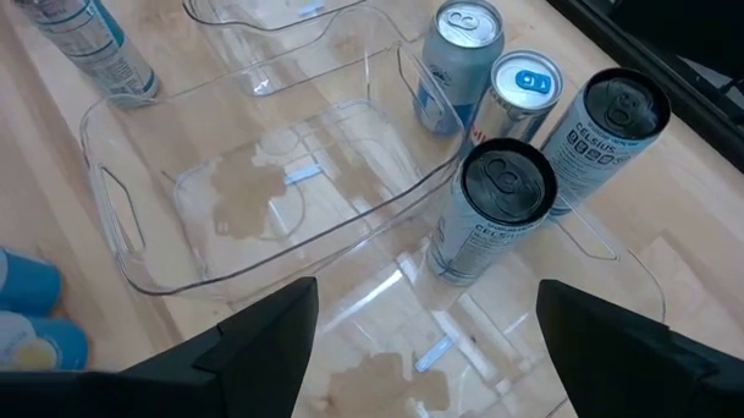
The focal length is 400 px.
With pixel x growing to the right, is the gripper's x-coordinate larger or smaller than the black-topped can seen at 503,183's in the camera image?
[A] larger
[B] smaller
[B]
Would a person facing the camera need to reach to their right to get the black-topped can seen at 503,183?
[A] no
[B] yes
[A]
